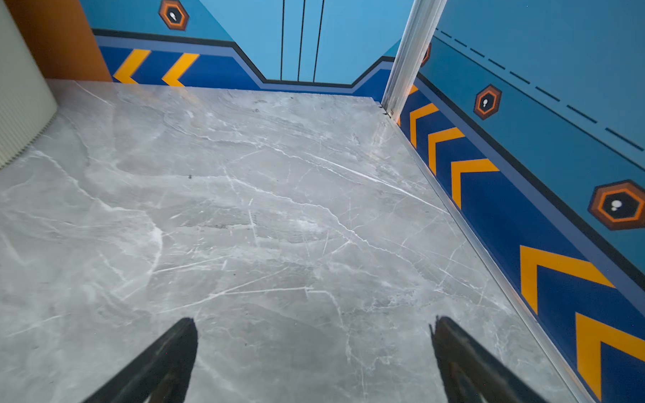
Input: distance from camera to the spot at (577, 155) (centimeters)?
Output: 27.2 cm
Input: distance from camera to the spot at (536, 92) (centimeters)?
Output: 30.8 cm
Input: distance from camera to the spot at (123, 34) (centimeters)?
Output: 39.7 cm
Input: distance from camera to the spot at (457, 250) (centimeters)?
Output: 31.0 cm
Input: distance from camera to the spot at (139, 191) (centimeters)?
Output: 28.5 cm
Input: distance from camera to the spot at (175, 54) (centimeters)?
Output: 43.5 cm
